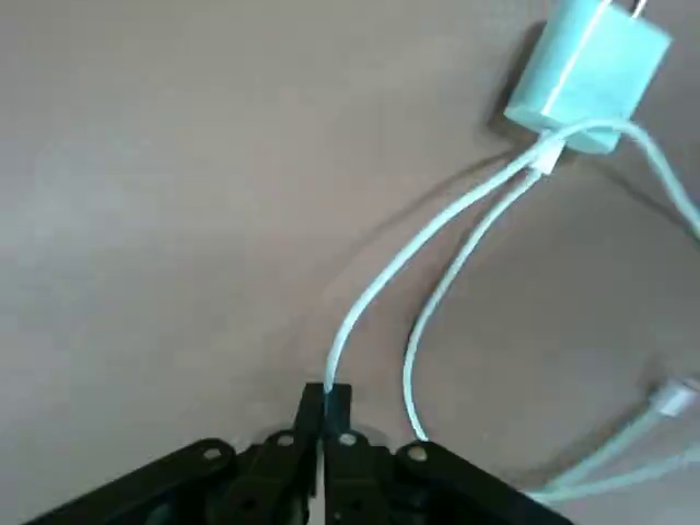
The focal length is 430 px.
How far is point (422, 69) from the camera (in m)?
0.180
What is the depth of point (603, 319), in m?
0.213
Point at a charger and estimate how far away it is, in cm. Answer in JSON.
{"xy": [596, 57], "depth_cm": 16.0}
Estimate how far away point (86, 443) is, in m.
0.221
